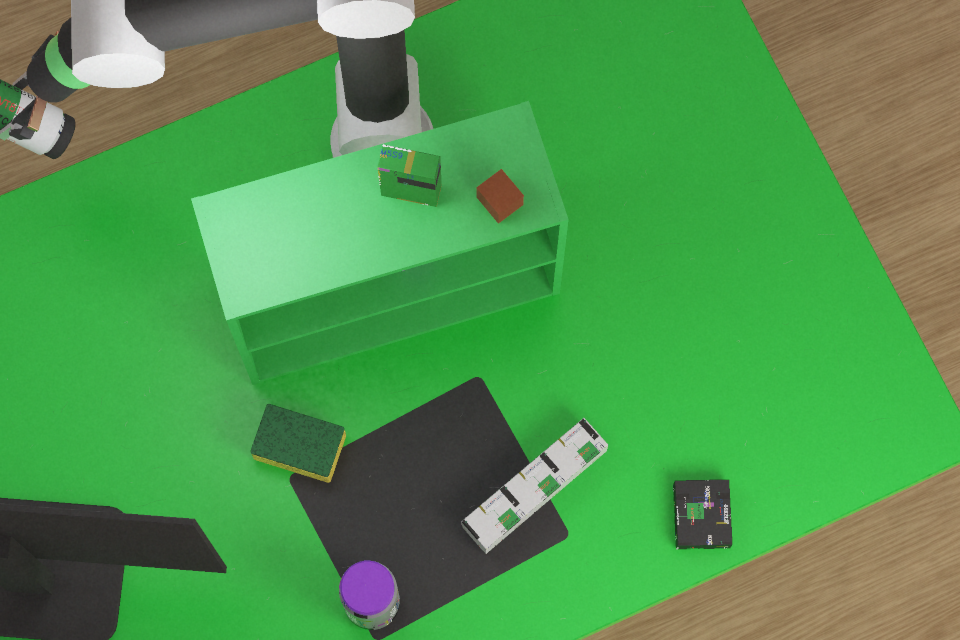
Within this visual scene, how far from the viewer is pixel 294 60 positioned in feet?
12.867

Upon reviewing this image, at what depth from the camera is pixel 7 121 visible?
8.881 ft

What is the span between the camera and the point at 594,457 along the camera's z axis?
2798 mm

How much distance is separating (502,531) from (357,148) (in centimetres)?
50.1

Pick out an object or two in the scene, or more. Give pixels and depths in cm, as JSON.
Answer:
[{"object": "block", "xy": [499, 196], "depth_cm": 256.4}]

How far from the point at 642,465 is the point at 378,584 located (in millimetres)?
384

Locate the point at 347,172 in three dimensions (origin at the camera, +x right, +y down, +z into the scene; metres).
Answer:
(-0.153, -0.170, 2.609)

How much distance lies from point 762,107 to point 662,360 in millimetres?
368

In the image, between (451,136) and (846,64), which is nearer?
(451,136)

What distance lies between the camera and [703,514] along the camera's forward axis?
109.44 inches

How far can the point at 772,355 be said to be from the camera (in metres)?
2.864

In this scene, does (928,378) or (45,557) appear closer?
(45,557)

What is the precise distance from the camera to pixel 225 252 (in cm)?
258.3

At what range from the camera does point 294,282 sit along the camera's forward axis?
2.573 metres

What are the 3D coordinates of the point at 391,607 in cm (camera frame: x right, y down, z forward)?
(-10.5, 34.0, 268.1)

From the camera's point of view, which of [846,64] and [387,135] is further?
[846,64]

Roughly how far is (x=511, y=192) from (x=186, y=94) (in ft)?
4.809

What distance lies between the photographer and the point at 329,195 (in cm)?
260.1
